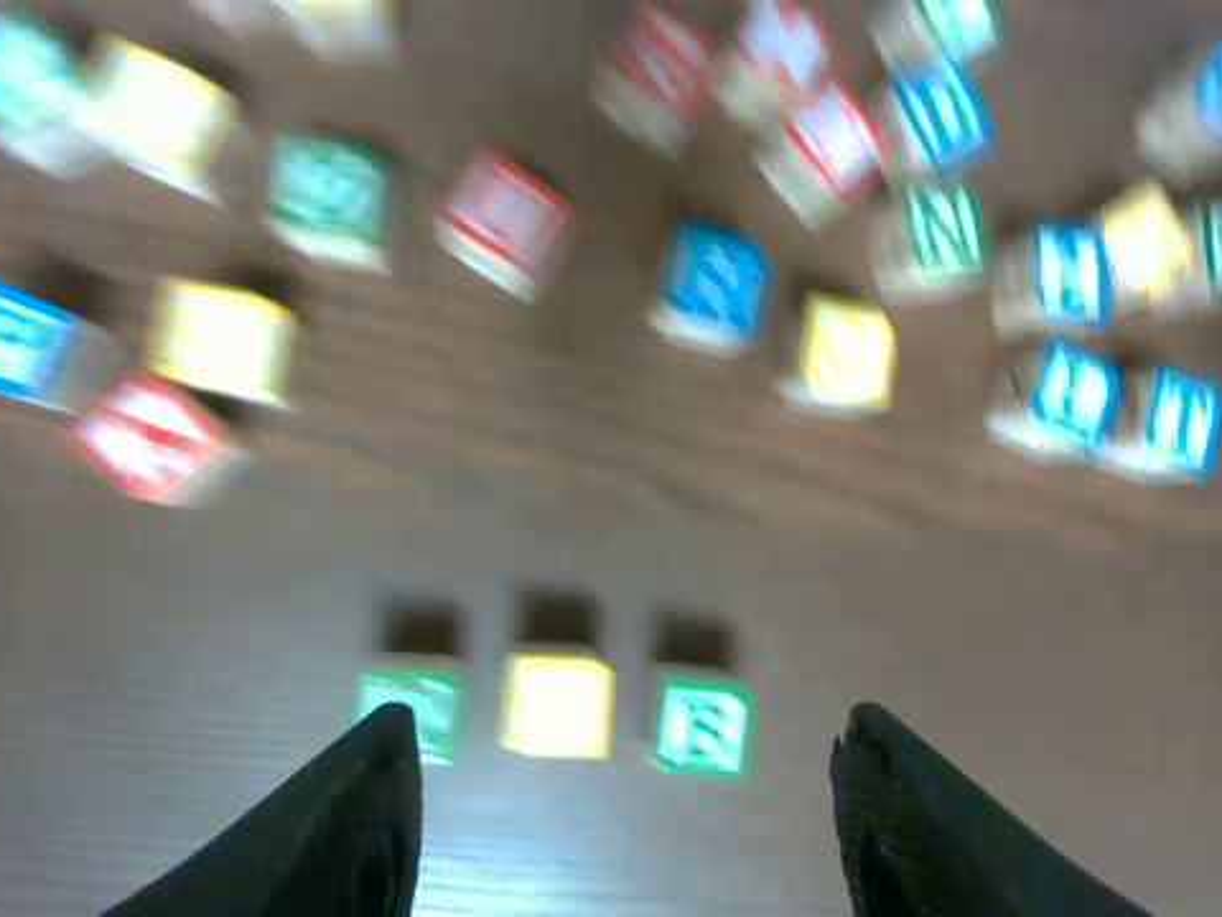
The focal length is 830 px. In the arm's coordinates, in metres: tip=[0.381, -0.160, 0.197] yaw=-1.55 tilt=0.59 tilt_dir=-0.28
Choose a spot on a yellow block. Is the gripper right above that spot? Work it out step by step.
Yellow block: pixel (556, 686)
Spot straight below the gripper: (509, 610)
Gap right in the image ~ 0.014 m
Gap up in the image ~ -0.021 m
Image right, in the arm's axes = (cos(yaw), sin(yaw)) = (cos(-1.55), sin(-1.55)) = (0.021, -1.000)
Image up, in the arm's axes = (-sin(yaw), cos(yaw)) = (1.000, 0.021)
Move = gap right * image right + gap up * image up = 0.014 * (0.021, -1.000) + (-0.021) * (1.000, 0.021) = (-0.021, -0.014) m
New position = tip + move = (0.381, -0.160) + (-0.021, -0.014) = (0.360, -0.174) m
Distance to move = sqrt((-0.021)**2 + (-0.014)**2) = 0.025 m
Lined up (within 0.02 m)? 0.025 >= 0.02, so no
